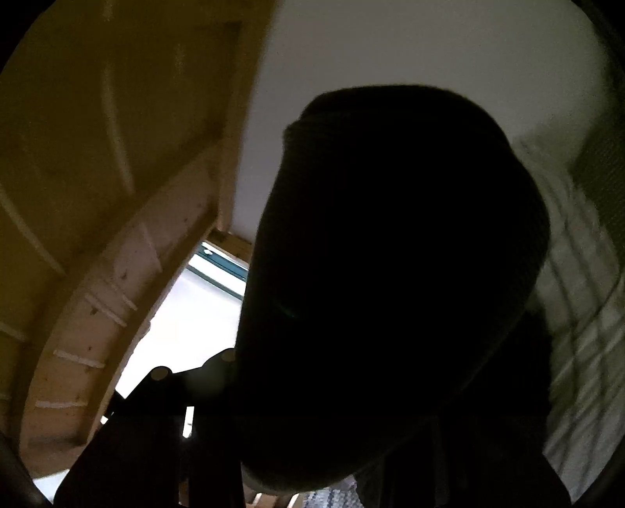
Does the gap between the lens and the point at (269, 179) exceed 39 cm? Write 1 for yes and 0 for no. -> 1
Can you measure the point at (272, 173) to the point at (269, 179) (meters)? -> 0.035 m
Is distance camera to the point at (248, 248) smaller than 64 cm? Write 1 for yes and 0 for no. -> 0
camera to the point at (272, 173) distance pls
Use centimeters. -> 81.6 cm
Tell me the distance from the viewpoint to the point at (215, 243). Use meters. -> 1.078 m
